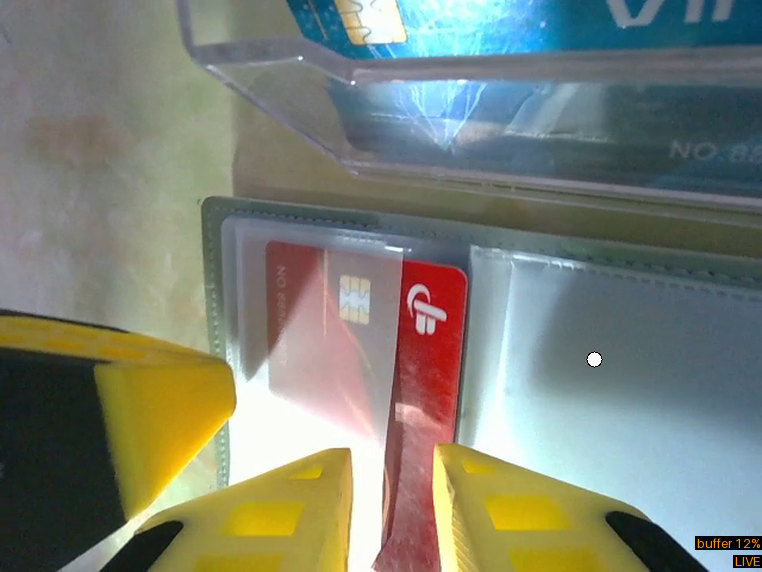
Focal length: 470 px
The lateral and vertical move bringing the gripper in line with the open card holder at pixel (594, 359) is 38 millimeters to the right and 23 millimeters up.
